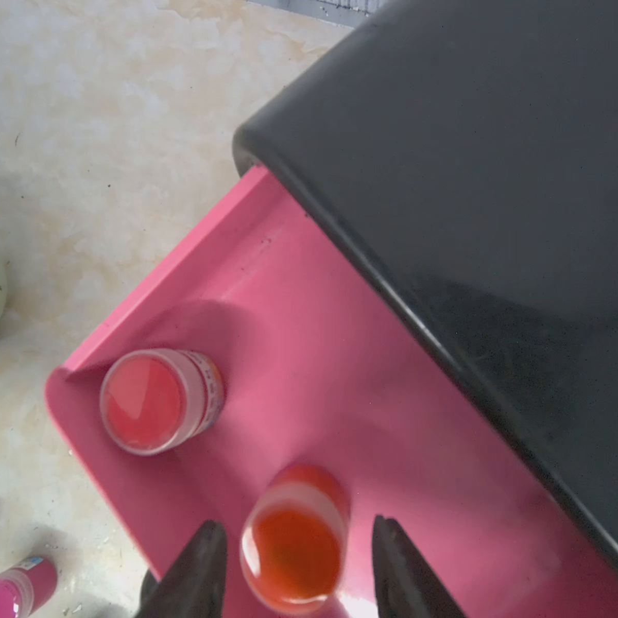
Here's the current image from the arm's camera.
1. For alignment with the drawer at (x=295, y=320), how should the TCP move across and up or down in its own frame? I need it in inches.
0.1 left / 0.9 up
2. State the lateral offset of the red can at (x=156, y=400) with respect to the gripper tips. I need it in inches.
1.9 left
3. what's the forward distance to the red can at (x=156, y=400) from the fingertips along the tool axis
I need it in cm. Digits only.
2.9
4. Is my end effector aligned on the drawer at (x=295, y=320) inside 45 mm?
yes
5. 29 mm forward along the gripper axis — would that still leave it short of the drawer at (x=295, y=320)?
yes
